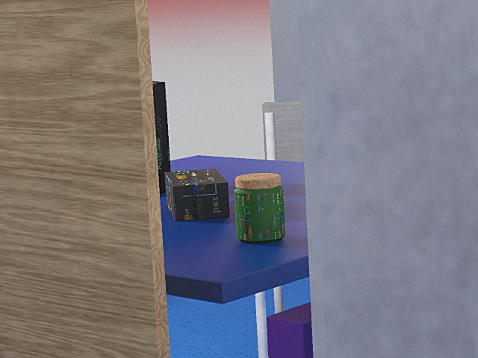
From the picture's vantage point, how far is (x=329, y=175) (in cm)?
157.7

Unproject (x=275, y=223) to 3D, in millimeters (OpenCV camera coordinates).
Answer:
(52, 64, 1929)

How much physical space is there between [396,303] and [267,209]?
0.300 metres

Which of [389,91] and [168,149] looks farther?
[168,149]

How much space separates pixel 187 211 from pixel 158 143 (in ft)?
1.015

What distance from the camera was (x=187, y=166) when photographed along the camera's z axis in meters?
2.769

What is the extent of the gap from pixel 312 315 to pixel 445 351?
272 millimetres

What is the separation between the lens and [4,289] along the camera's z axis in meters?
1.806

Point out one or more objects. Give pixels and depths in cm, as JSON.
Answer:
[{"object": "box", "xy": [196, 195], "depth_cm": 214.9}]

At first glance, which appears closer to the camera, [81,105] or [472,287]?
[81,105]

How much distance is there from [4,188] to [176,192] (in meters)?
0.428

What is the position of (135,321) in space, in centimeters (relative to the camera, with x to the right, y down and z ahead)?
(-12.6, 17.4, 163.5)

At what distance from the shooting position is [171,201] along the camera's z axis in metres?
2.195

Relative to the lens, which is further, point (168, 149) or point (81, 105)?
point (168, 149)

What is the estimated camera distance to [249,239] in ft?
6.332

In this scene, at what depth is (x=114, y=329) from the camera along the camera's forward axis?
1.664 meters

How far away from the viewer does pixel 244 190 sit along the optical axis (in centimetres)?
192.6

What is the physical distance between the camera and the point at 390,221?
5.491 ft
